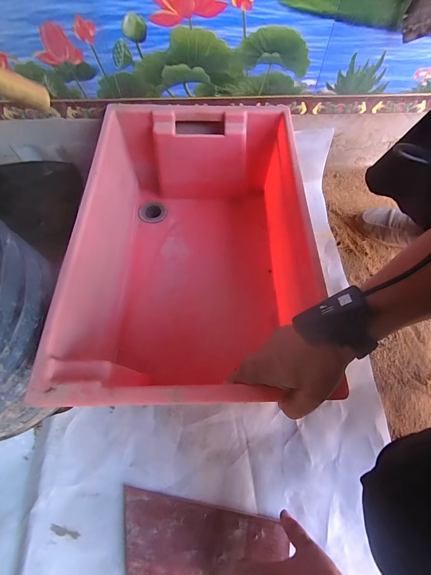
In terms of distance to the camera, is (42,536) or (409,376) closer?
(42,536)

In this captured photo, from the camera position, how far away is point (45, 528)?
0.412 metres

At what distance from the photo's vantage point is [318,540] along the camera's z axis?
0.397 metres

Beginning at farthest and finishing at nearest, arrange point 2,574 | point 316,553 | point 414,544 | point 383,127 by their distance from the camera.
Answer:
point 383,127 → point 2,574 → point 316,553 → point 414,544

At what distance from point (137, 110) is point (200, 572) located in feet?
2.743

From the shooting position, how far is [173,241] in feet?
2.164

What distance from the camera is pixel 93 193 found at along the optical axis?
57.6 cm

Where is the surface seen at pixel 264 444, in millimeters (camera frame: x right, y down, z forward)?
(91, 288, 470)

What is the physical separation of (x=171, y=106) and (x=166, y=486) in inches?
28.76

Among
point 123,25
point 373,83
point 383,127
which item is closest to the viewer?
point 123,25

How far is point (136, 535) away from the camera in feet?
1.328

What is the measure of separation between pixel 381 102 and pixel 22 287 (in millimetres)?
759

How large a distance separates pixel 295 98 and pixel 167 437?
0.725 metres

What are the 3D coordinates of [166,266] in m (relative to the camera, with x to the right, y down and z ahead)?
(-0.112, -0.044, 0.626)

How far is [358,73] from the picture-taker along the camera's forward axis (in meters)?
0.544

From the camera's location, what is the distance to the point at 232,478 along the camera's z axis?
0.439m

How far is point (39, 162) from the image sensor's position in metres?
0.706

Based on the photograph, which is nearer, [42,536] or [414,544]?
[414,544]

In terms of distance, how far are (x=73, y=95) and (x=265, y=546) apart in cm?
88.5

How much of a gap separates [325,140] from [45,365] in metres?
0.735

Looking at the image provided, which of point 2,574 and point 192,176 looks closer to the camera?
point 2,574

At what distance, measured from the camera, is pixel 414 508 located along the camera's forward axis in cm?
23.5

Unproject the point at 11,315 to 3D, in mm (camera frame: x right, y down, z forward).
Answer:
(-243, 36, 327)
